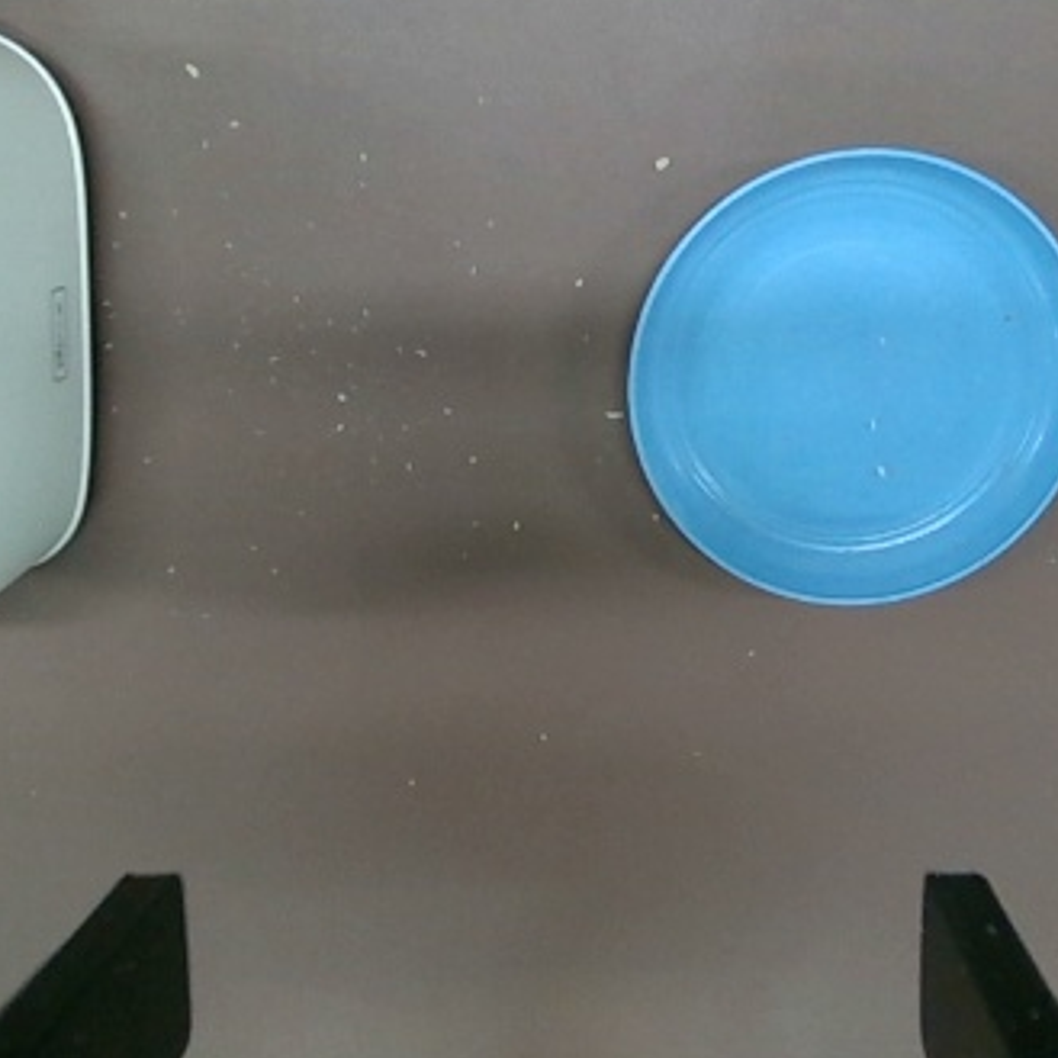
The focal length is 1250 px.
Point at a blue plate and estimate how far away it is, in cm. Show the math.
Location: (860, 374)
Endpoints: (695, 544), (1027, 212)
Size in pixels = √((1027 - 695)² + (544 - 212)²) = 470 px
Real size ≈ 19.9 cm
Depth = focal length × real size / size in pixels = 1250 × 19.9 / 470 = 52.9 cm
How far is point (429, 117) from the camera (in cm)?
51.9
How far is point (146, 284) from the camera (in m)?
0.534
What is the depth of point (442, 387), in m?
0.550
